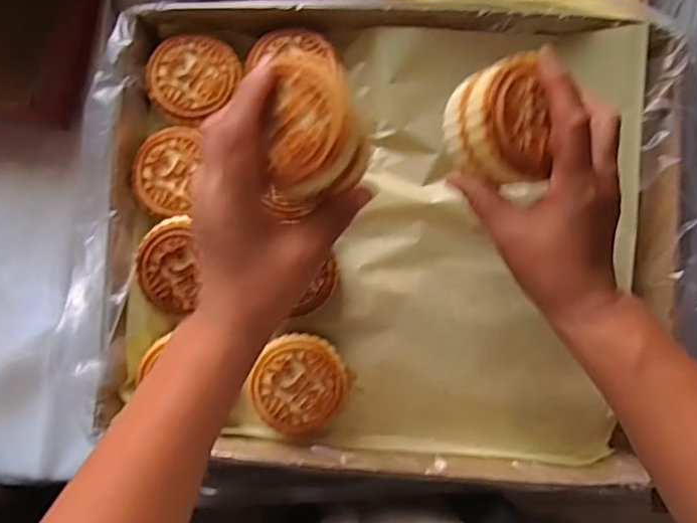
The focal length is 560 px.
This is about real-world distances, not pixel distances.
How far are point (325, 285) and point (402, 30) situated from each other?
21.9cm

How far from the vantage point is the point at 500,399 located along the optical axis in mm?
460

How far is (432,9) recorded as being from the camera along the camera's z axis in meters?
0.445

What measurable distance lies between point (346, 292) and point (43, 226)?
0.340m

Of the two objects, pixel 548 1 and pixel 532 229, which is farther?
pixel 548 1

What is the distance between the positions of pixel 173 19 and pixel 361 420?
36.5cm

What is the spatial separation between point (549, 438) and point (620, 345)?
0.502 ft

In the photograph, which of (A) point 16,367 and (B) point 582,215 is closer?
(B) point 582,215

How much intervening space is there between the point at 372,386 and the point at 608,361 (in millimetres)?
194

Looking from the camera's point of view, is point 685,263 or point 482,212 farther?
point 685,263

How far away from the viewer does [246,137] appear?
30.7 centimetres

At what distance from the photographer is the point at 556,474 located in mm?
437

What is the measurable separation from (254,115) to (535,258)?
0.190 metres

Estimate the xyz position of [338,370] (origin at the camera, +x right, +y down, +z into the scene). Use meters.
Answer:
(-0.008, 0.088, 0.455)

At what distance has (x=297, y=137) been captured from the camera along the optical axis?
30.9 centimetres

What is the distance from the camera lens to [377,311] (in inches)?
18.66

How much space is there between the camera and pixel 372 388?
46.9cm

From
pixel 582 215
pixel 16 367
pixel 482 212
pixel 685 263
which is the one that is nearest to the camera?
pixel 582 215

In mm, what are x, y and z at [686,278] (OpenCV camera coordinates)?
(264, 13, 439)

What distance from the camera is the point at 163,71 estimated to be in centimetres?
45.9

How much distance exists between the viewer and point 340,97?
30.7 cm

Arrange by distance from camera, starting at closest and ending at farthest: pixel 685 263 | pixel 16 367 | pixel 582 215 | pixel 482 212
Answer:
pixel 582 215 → pixel 482 212 → pixel 685 263 → pixel 16 367

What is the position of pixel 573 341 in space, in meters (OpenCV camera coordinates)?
(0.140, 0.050, 0.351)
